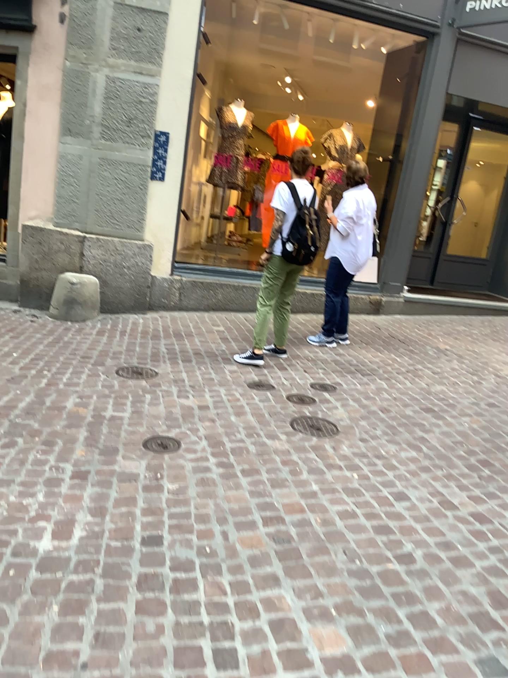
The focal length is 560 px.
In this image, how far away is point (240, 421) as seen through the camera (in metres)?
3.35

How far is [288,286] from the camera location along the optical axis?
4473 mm

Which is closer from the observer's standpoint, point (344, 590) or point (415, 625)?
point (415, 625)

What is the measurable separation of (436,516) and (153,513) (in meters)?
1.23

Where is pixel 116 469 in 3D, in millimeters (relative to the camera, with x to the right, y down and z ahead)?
(-640, 643, 2643)

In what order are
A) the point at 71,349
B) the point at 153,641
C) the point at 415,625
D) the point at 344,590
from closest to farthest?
the point at 153,641 < the point at 415,625 < the point at 344,590 < the point at 71,349

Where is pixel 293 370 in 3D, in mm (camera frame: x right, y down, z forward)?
(315, 304, 4375)

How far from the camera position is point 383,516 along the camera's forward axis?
96.4 inches

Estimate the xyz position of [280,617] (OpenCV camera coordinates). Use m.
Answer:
(0.09, 0.91, 1.80)

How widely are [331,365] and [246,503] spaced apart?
2.30 meters

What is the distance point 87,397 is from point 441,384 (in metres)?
2.64

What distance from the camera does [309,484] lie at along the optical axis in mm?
2660

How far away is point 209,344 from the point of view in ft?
15.8

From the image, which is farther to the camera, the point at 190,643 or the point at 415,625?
the point at 415,625

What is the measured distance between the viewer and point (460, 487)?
2771 millimetres

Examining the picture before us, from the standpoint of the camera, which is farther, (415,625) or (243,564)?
(243,564)

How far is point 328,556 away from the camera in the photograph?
84.2 inches

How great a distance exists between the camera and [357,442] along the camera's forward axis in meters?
3.20

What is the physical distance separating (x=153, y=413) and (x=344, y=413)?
1211mm

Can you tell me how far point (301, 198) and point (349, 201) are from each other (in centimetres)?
76

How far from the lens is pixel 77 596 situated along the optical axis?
1796 millimetres

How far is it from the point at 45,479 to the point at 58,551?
1.79 ft

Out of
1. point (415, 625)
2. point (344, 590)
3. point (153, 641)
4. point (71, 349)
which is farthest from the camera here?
point (71, 349)
